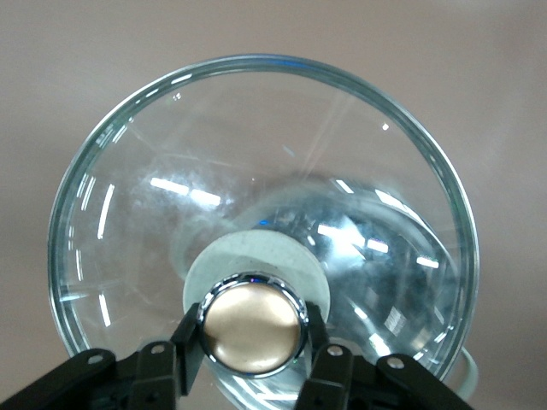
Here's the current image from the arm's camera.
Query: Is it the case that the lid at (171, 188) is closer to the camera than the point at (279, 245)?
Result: no
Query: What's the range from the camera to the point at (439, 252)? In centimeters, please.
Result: 21.0
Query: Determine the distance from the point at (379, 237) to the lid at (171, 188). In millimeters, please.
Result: 150
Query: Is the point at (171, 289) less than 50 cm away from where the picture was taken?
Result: yes
